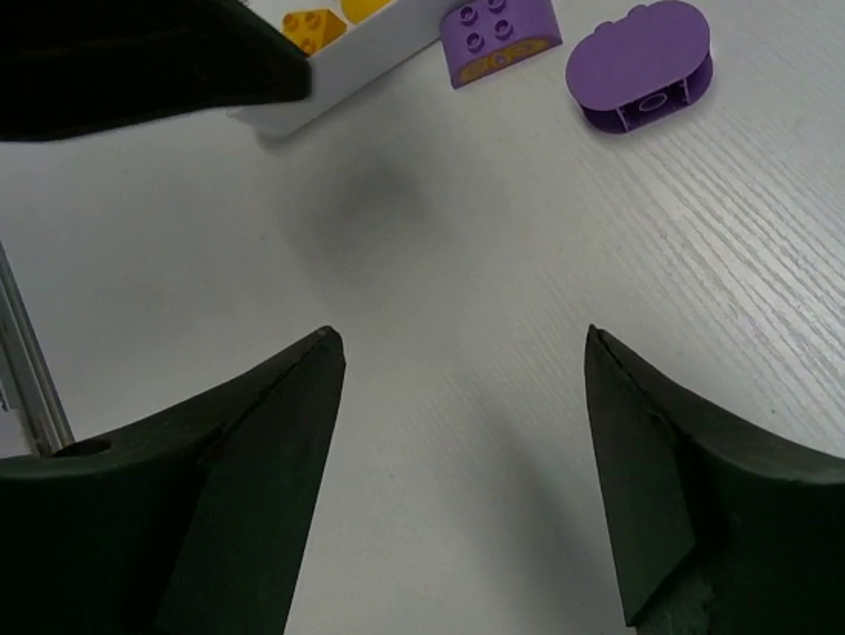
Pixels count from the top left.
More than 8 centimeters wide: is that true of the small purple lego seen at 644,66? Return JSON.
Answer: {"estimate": false}
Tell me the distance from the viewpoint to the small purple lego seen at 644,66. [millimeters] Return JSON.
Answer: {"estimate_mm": 258}
